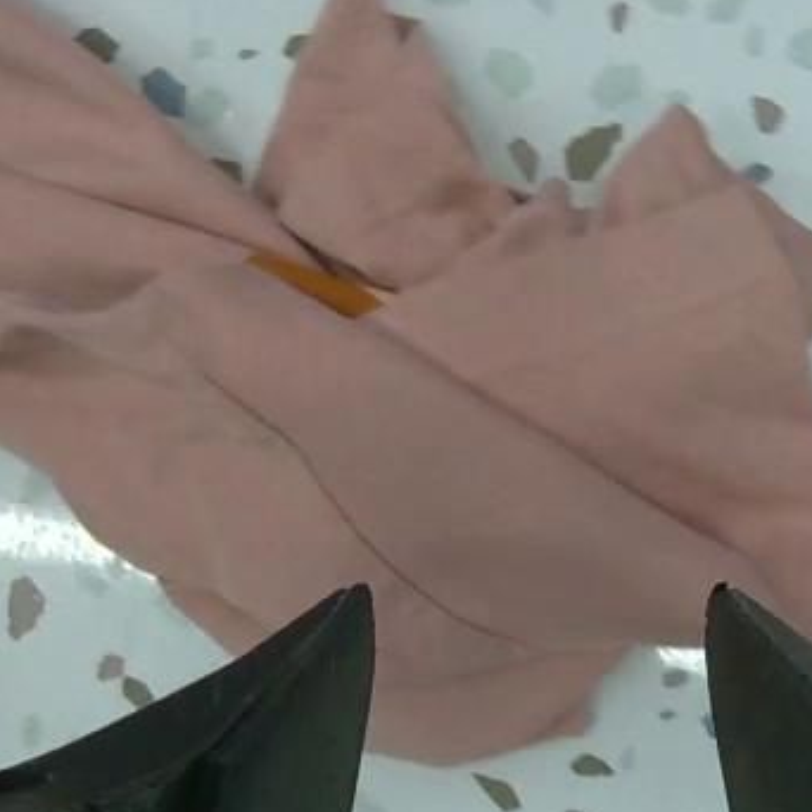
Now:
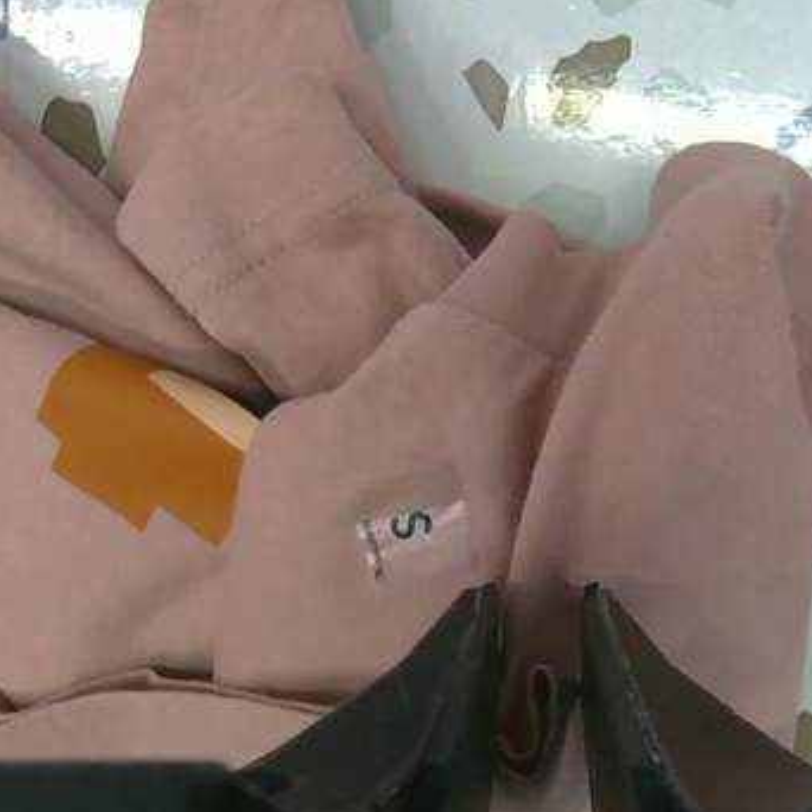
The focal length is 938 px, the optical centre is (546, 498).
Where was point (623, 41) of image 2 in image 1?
[615, 124]
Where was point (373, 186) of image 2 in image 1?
[458, 208]
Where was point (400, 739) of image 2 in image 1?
on the gripper
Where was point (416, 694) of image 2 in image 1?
on the gripper
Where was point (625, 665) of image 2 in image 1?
on the gripper
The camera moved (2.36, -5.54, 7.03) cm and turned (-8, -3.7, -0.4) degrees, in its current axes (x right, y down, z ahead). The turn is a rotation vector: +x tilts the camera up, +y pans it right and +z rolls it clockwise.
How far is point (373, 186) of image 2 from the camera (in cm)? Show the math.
Same point in image 1: (458, 208)
Lens distortion: small
With the camera's turn undone = (458, 208) rotated by (8, 3.7, 0.4) degrees = (518, 58)
Shift in x = 518 - 373 = 145 px
Pixels from centre = 518 - 546 = -28 px
Depth = (focal length × move right - pixels from centre × move ahead) / shift = (938 × 2.36 - (-28) × 7.03) / 145 = (2213.68 - (-196.84)) / 145 = 2410.52 / 145 = 16.6 cm
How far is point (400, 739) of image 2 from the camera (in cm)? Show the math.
Same point in image 1: it moves with the camera, so can't triangulate
Depth ≈ 8.6 cm
